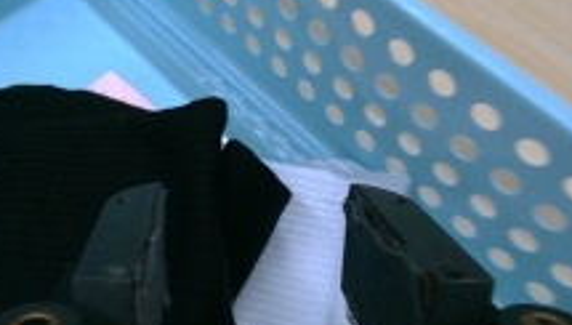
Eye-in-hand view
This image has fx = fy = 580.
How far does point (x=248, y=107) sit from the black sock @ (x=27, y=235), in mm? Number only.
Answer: 108
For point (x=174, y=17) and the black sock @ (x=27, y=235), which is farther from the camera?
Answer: point (x=174, y=17)
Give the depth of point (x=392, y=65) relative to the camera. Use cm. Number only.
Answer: 18.2
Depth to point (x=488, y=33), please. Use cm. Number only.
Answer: 27.7
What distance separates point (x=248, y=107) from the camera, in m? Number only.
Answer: 0.244
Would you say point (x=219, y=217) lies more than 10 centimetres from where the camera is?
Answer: yes
